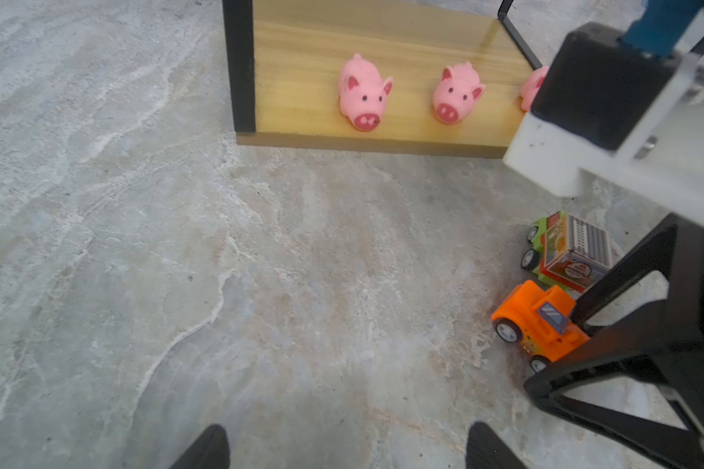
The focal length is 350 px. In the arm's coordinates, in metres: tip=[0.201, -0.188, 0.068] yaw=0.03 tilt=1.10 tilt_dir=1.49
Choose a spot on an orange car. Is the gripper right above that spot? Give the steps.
Orange car: pixel (532, 313)
Spot straight below the gripper: (314, 464)
Gap right in the picture: about 0.106 m
Gap up in the picture: about 0.060 m
Picture right, in the arm's axes = (cos(yaw), sin(yaw)) = (cos(0.03), sin(0.03)) = (1.000, 0.030)
Picture up, in the arm's axes = (-sin(yaw), cos(yaw)) = (-0.030, 1.000)
Move = gap right * picture right + gap up * picture up = 0.106 * (1.000, 0.030) + 0.060 * (-0.030, 1.000) = (0.104, 0.063) m
Goal = tip + move = (0.201, -0.188) + (0.104, 0.063) = (0.305, -0.125) m
Distance to move = sqrt(0.104^2 + 0.063^2) = 0.122 m
Lined up (within 0.02 m)? 0.122 >= 0.02, so no
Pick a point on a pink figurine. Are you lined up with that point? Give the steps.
Pink figurine: pixel (460, 88)
Spot straight below the gripper: (314, 464)
Gap right in the picture: about 0.090 m
Gap up in the picture: about 0.214 m
Picture right, in the arm's axes = (cos(yaw), sin(yaw)) = (cos(0.03), sin(0.03)) = (1.000, 0.030)
Picture up, in the arm's axes = (-sin(yaw), cos(yaw)) = (-0.030, 1.000)
Move = gap right * picture right + gap up * picture up = 0.090 * (1.000, 0.030) + 0.214 * (-0.030, 1.000) = (0.084, 0.217) m
Goal = tip + move = (0.201, -0.188) + (0.084, 0.217) = (0.285, 0.029) m
Distance to move = sqrt(0.084^2 + 0.217^2) = 0.233 m
Lined up (within 0.02 m)? 0.233 >= 0.02, so no
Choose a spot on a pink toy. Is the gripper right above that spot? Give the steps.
Pink toy: pixel (364, 92)
Spot straight below the gripper: (314, 464)
Gap right in the picture: about 0.018 m
Gap up in the picture: about 0.189 m
Picture right, in the arm's axes = (cos(yaw), sin(yaw)) = (cos(0.03), sin(0.03)) = (1.000, 0.030)
Picture up, in the arm's axes = (-sin(yaw), cos(yaw)) = (-0.030, 1.000)
Move = gap right * picture right + gap up * picture up = 0.018 * (1.000, 0.030) + 0.189 * (-0.030, 1.000) = (0.012, 0.190) m
Goal = tip + move = (0.201, -0.188) + (0.012, 0.190) = (0.213, 0.002) m
Distance to move = sqrt(0.012^2 + 0.190^2) = 0.190 m
Lined up (within 0.02 m)? 0.190 >= 0.02, so no
